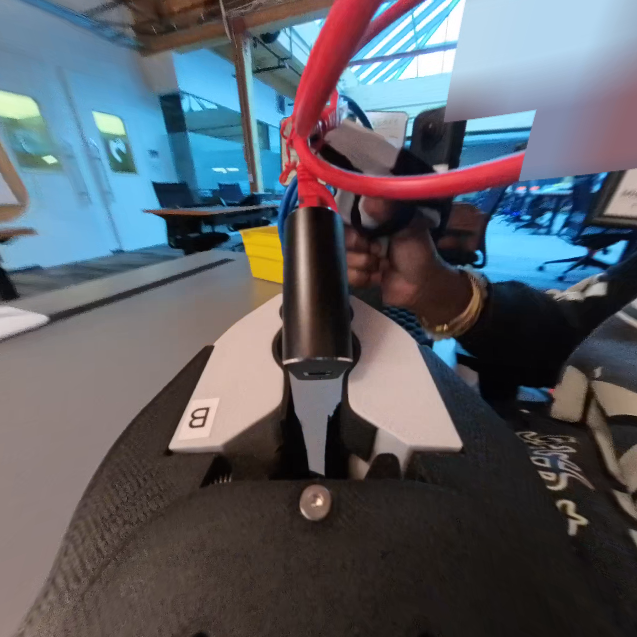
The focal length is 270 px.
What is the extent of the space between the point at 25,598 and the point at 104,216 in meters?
5.486

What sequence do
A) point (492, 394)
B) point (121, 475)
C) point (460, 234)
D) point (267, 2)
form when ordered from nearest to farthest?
point (121, 475) < point (492, 394) < point (460, 234) < point (267, 2)

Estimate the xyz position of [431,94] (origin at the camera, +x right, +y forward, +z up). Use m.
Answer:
(2.034, 4.813, 4.042)

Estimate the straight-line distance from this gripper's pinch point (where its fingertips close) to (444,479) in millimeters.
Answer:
101

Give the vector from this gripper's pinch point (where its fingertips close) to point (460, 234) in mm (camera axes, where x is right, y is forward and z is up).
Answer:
(988, 1708, 575)

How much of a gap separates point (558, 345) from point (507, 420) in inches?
3.70

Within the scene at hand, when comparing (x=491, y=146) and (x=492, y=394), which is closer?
(x=492, y=394)

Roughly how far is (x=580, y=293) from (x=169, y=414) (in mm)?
388

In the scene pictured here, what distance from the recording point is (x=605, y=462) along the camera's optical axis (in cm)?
16.9

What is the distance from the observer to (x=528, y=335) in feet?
0.855

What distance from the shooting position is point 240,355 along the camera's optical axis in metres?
0.089

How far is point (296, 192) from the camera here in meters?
0.145

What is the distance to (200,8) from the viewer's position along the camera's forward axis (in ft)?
12.275

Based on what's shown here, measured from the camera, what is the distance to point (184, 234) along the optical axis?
8.111 feet

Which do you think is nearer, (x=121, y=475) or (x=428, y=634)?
(x=428, y=634)

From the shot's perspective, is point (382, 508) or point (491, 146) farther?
point (491, 146)

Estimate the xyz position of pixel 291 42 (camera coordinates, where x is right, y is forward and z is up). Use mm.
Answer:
(-473, 4673, 4824)

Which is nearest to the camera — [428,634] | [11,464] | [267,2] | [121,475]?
[428,634]

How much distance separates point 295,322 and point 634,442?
0.174m

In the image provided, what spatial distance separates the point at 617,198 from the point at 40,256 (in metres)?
5.343

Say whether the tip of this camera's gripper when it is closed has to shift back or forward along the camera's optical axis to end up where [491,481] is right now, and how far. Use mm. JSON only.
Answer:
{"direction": "back", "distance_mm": 88}

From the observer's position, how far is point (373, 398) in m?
0.074

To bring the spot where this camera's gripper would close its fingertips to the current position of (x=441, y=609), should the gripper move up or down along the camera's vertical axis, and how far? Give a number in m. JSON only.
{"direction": "down", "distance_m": 0.051}

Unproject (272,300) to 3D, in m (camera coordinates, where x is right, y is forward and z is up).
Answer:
(-0.021, 0.120, 0.008)

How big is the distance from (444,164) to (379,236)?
0.100 metres

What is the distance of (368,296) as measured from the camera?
0.338 m

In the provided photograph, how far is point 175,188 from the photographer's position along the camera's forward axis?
286.9cm
